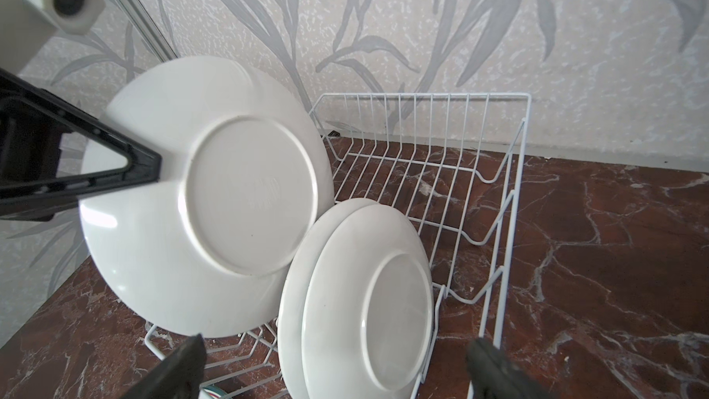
Input: If the image centre were the origin and the x-axis pointed left, would the round plate seen at (194, 240)'s x value be negative or positive?
Output: Positive
Input: Which side of the round plate seen at (194, 240) would you tap to send it toward the middle of the picture, right or left?
Output: Left
